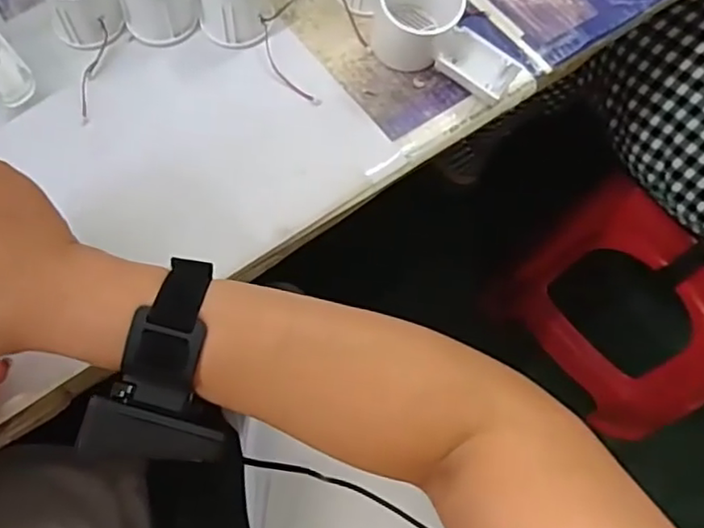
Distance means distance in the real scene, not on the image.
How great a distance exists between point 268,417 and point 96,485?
43.9cm

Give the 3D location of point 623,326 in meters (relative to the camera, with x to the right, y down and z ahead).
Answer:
(0.455, 0.107, 1.160)

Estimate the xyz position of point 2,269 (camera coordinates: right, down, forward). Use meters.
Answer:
(-0.166, 0.003, 0.279)

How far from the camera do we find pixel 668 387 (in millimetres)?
982

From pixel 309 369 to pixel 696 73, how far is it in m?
0.54

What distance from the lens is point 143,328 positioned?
282mm

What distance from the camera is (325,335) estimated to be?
30.3cm

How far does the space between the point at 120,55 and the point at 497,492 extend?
0.41 m

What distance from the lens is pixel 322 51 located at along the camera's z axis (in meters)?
0.49

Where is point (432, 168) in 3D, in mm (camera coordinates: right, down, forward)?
(132, -168, 1132)

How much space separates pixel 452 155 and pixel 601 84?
1.363 ft

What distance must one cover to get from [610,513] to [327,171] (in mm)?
279

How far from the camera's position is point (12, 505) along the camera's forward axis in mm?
526

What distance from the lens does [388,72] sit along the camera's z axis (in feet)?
1.60

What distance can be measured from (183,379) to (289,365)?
0.168ft

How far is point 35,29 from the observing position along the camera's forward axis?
1.565ft

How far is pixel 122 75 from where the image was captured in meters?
0.47

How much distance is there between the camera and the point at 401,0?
475 millimetres
